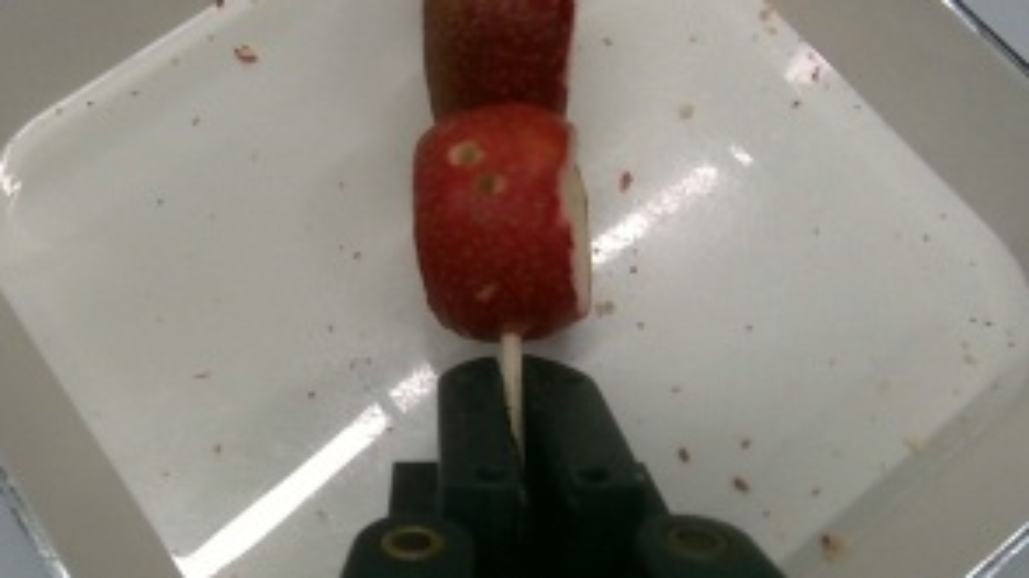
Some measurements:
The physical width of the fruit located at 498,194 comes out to 20 millimeters.
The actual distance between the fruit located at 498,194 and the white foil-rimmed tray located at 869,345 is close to 71 millimeters.
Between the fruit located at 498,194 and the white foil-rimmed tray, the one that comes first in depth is the fruit.
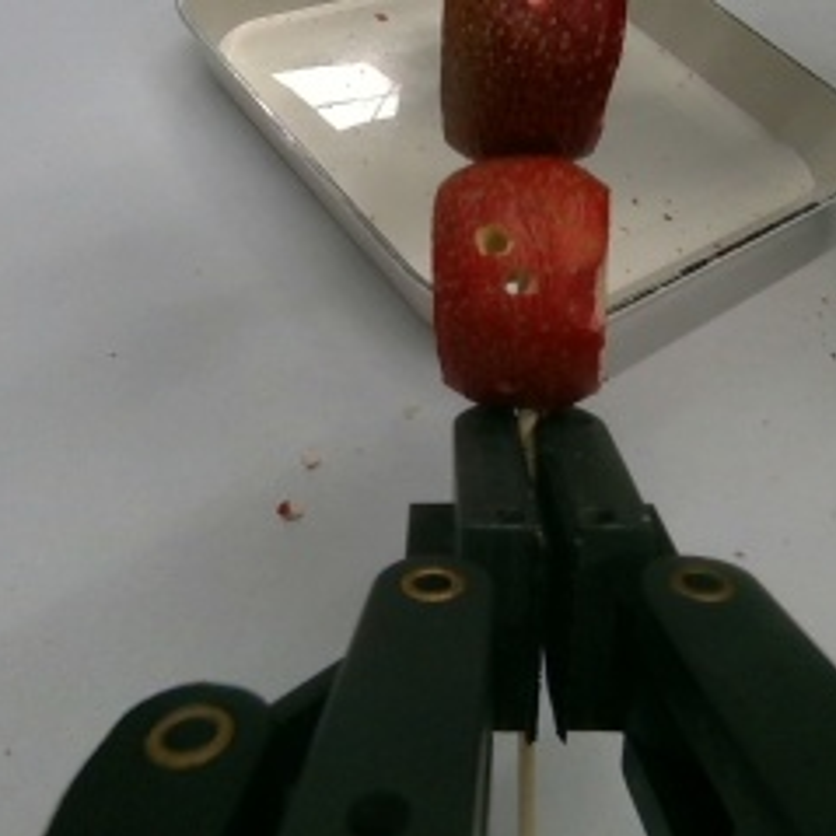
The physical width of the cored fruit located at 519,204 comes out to 19 millimeters.
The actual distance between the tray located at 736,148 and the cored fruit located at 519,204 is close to 162 millimeters.
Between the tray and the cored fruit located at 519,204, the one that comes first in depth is the cored fruit.
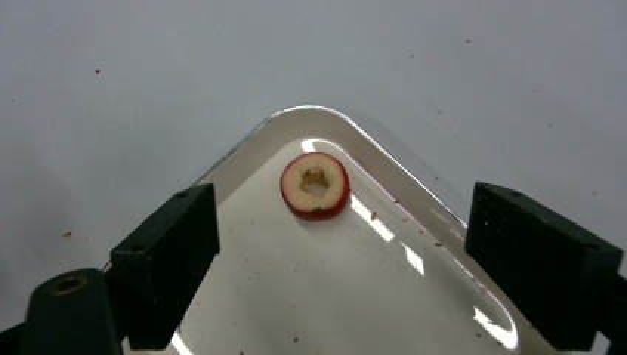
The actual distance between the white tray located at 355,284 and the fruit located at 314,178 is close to 49 millimeters.
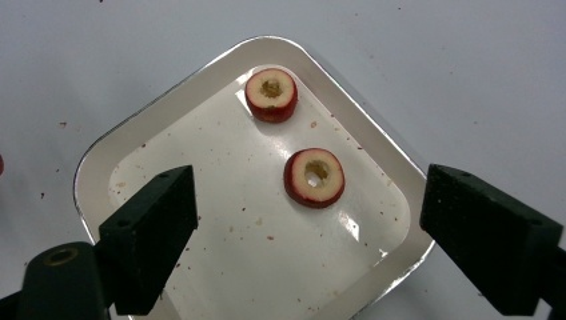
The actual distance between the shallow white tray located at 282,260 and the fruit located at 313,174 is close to 48 millimeters.
